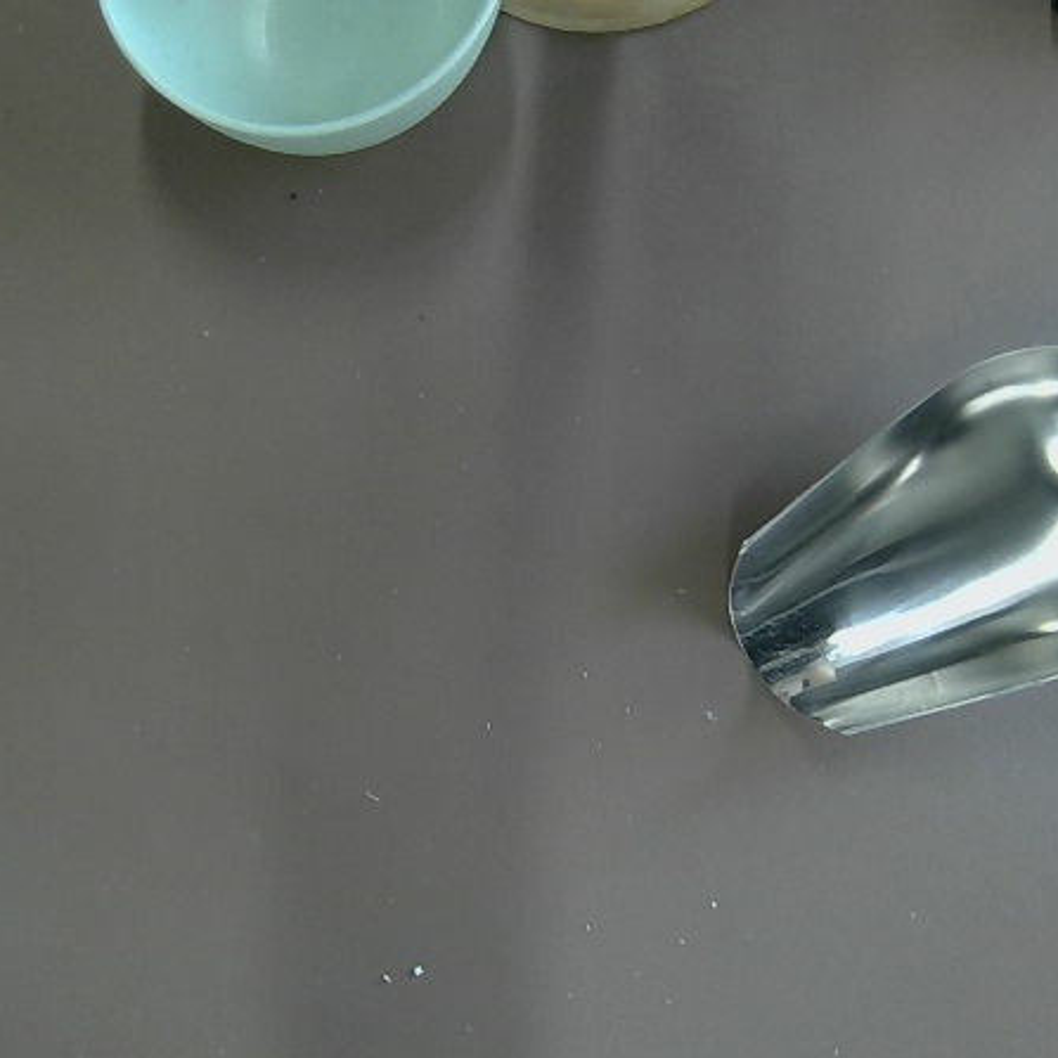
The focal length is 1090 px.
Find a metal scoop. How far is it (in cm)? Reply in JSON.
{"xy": [983, 547], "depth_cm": 34.1}
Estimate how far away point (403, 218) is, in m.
0.390
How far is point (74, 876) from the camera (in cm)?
38.4
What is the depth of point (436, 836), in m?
0.375
